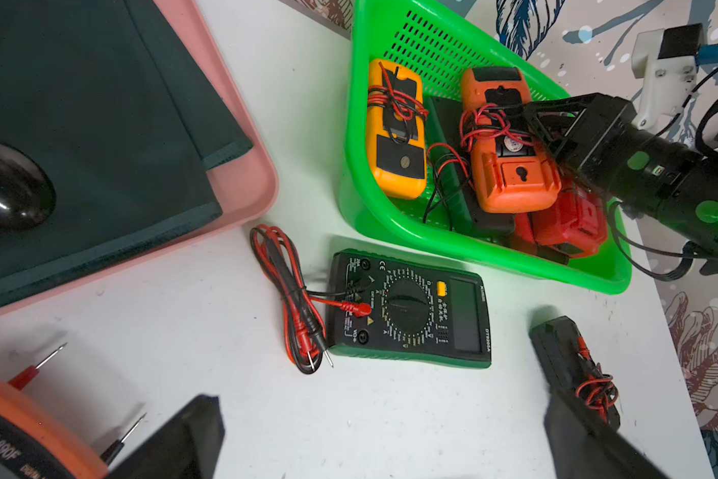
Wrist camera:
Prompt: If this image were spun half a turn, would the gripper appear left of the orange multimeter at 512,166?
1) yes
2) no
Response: 2) no

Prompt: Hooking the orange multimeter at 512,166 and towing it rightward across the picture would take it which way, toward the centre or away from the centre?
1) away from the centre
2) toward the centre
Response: 1) away from the centre

